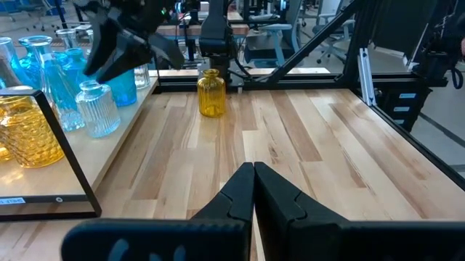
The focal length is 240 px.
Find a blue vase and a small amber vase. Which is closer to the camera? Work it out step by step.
Blue vase: pixel (62, 90), depth ~ 38.9 cm
Small amber vase: pixel (211, 84), depth ~ 50.3 cm
Compare the depths: 38.9 < 50.3
Closer to the camera: blue vase
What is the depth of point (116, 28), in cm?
33.2
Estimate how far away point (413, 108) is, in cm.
68.0
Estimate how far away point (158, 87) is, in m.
0.64
